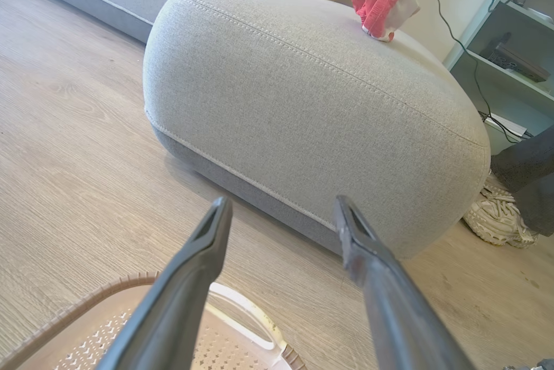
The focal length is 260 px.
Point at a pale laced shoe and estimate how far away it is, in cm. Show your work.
Position in the image: (499, 221)
Edge pixels: (484, 240), (515, 206)
Size in the image = √((515 - 484)² + (240 - 206)²) = 46 px
Real size ≈ 14.6 cm
Depth = focal length · real size / size in the image = 260 · 14.6 / 46 = 82.5 cm
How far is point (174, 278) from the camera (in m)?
0.068
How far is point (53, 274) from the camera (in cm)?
34.4
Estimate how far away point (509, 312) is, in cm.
60.2
